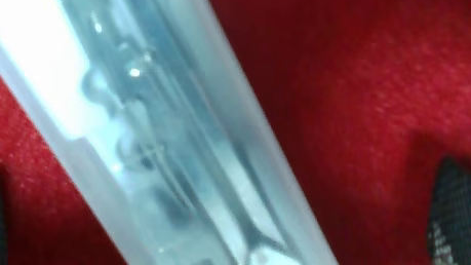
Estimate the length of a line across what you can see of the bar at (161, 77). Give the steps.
True size ≈ 3.8 cm
Edges: (42, 136), (229, 45)
Size in the image = √((229 - 42)² + (136 - 45)²) = 208 px
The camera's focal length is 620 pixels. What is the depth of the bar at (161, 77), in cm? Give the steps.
Depth = focal length × true size / size in the image = 620 × 3.8 / 208 = 11.3 cm
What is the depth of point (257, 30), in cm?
11.9
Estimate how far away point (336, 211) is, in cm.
13.8
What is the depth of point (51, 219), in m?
0.126
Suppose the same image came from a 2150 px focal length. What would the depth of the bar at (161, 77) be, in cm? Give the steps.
Depth = focal length × true size / size in the image = 2150 × 3.8 / 208 = 39.3 cm
